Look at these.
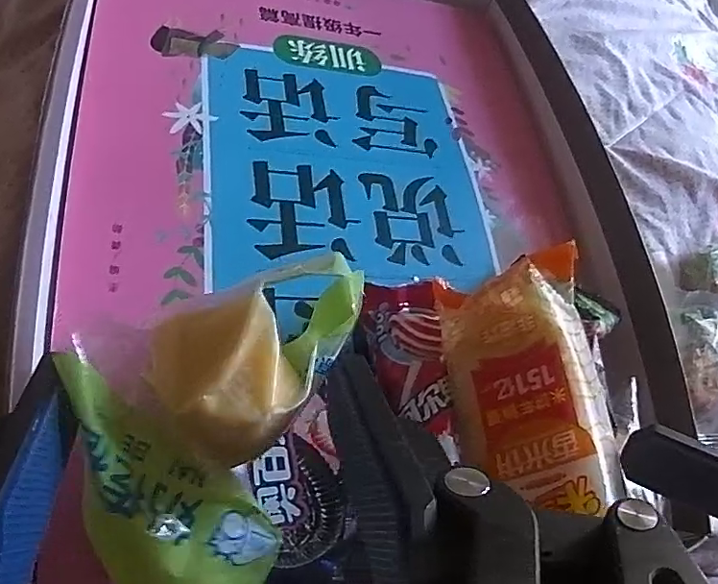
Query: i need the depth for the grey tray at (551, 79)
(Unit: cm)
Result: Approx. 27.6cm
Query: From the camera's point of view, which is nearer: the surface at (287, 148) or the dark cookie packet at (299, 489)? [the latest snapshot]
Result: The dark cookie packet at (299, 489)
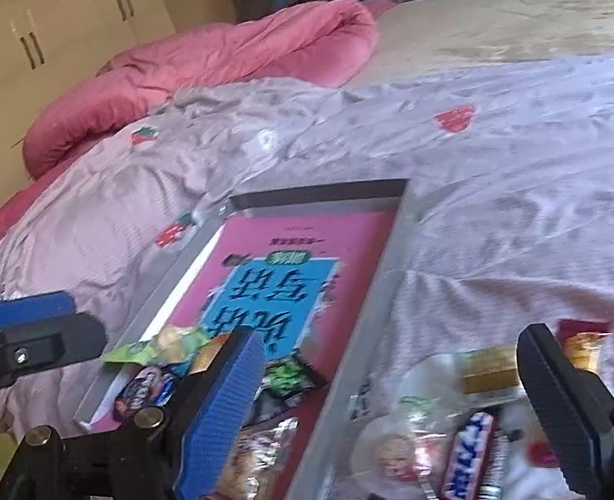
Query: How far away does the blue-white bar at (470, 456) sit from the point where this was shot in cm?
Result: Approx. 18.6cm
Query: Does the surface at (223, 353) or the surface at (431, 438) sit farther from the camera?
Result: The surface at (431, 438)
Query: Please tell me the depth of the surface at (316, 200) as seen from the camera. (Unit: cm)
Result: Approx. 43.2cm
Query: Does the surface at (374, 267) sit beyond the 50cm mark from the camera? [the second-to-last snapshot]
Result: No
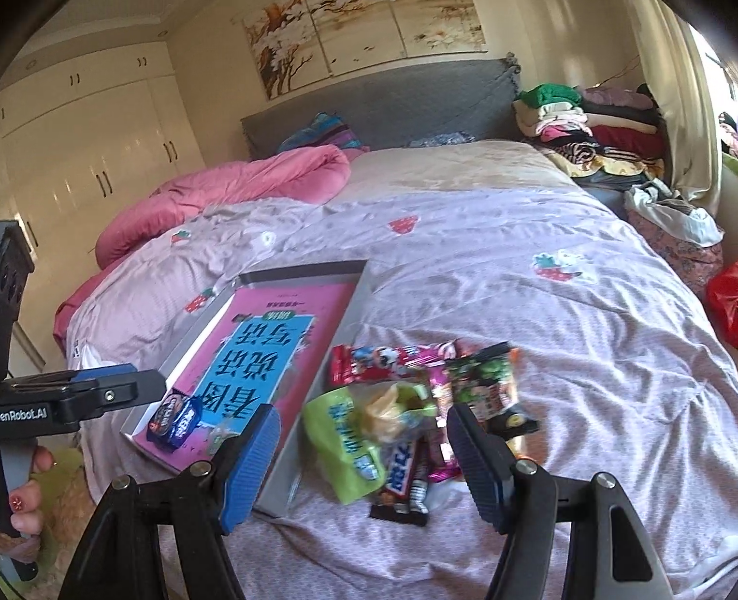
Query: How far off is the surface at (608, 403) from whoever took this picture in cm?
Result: Approx. 16.7cm
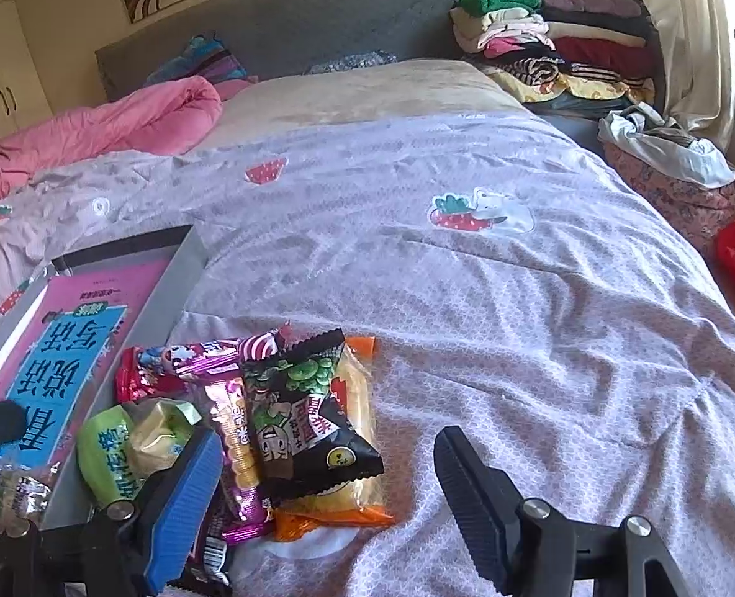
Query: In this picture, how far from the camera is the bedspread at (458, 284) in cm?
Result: Approx. 24.2cm
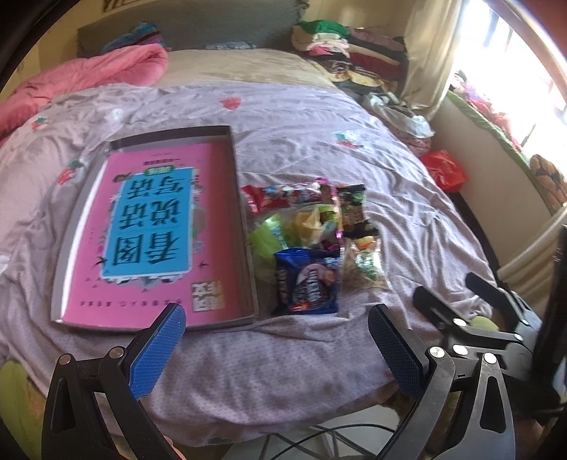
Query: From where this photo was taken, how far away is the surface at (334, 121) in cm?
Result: Approx. 45.9cm
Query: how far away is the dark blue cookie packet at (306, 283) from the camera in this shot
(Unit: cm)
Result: Approx. 19.6cm
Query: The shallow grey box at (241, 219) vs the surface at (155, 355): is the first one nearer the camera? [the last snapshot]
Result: No
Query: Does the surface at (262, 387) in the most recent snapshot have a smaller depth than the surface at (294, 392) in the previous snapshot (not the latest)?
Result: No
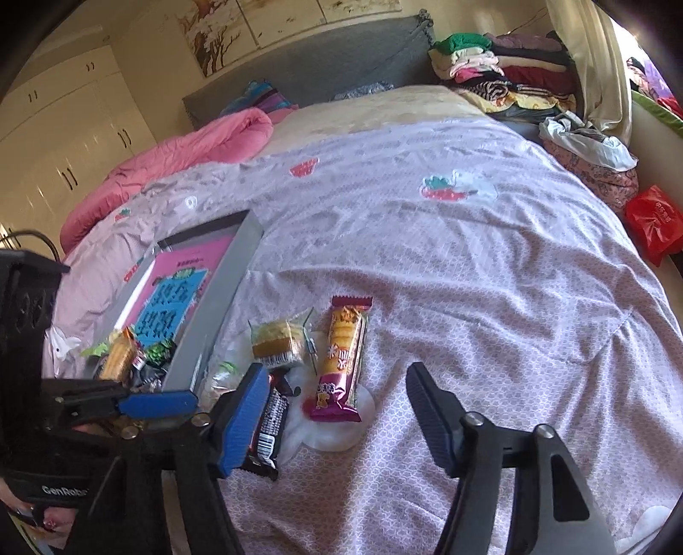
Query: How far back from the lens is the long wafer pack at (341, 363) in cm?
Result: Approx. 15.8cm
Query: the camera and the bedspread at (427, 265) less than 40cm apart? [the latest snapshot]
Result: Yes
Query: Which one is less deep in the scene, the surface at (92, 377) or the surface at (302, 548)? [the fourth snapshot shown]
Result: The surface at (302, 548)
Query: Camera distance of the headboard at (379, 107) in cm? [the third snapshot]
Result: Approx. 177.6cm
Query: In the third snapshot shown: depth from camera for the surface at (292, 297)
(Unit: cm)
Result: Approx. 39.9cm
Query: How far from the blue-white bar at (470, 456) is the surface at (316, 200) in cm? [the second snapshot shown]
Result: Approx. 30.2cm
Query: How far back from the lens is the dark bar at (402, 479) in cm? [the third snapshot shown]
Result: Approx. 16.7cm
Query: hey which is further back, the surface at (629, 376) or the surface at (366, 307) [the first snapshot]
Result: The surface at (629, 376)
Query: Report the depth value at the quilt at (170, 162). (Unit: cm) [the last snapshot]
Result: Approx. 77.5cm
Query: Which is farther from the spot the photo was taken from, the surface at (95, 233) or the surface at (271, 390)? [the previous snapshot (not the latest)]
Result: The surface at (95, 233)
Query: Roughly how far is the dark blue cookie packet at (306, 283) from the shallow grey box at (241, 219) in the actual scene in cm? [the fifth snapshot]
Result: Approx. 9.2cm
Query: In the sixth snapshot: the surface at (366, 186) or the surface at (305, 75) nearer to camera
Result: The surface at (366, 186)
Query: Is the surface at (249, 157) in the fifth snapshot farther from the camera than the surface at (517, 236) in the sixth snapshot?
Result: Yes
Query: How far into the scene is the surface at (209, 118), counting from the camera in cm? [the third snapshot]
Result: Approx. 223.4cm
